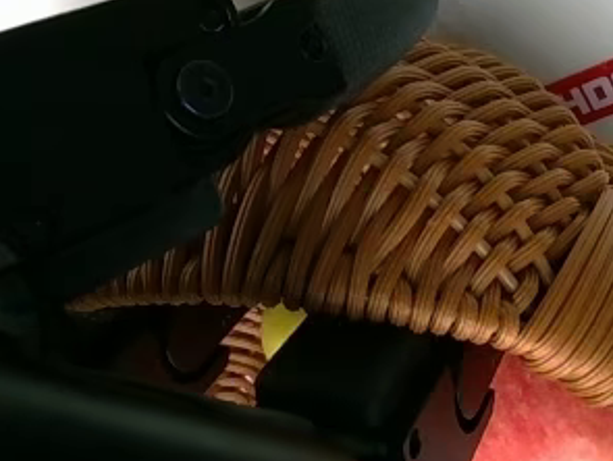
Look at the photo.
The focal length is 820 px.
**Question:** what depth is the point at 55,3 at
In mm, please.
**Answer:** The point at 55,3 sits about 227 mm away.

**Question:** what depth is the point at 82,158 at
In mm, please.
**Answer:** The point at 82,158 sits about 82 mm away.

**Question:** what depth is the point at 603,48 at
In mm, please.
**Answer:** The point at 603,48 sits about 226 mm away.

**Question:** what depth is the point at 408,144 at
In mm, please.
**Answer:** The point at 408,144 sits about 128 mm away.

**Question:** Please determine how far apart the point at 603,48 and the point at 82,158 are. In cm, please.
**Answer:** I'd say 18.4 cm.

